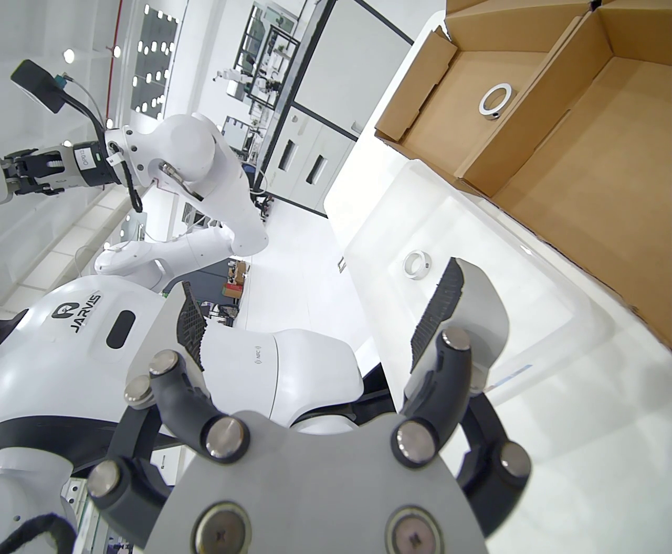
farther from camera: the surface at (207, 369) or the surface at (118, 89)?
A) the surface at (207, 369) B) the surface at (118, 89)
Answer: B
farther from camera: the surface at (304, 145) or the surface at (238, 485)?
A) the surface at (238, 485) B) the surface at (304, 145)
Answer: B
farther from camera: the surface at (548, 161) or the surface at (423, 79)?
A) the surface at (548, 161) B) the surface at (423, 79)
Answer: B
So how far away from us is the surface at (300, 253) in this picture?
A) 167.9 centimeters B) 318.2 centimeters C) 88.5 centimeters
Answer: B
